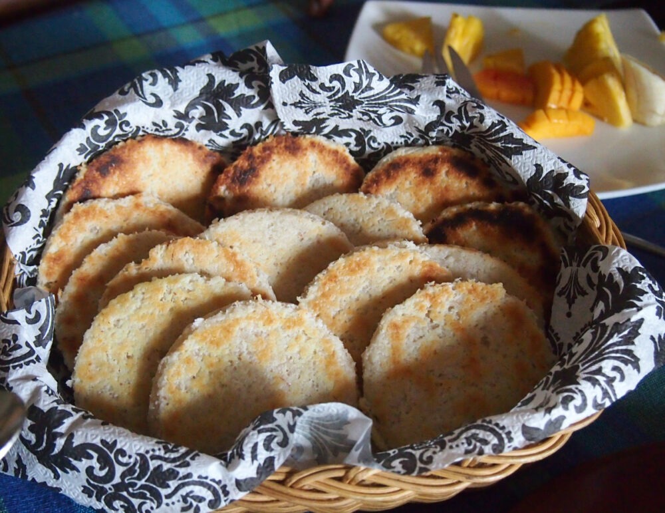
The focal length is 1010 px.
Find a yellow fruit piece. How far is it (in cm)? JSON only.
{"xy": [557, 123], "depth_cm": 62.7}
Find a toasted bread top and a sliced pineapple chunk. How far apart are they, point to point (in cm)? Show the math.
Toasted bread top: pixel (451, 360), depth ~ 46.3 cm
Sliced pineapple chunk: pixel (593, 50), depth ~ 66.4 cm
Gap across the image ~ 21.8 cm
Depth gap = 66.4 - 46.3 = 20.1 cm
Straight-line distance = sqrt(gap across the image**2 + depth gap**2) = sqrt(21.8**2 + 20.1**2) = 29.7 cm
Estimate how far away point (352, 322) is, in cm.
47.8
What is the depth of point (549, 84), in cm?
64.4
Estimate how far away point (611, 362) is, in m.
0.429
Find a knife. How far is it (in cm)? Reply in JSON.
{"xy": [463, 74], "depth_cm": 64.3}
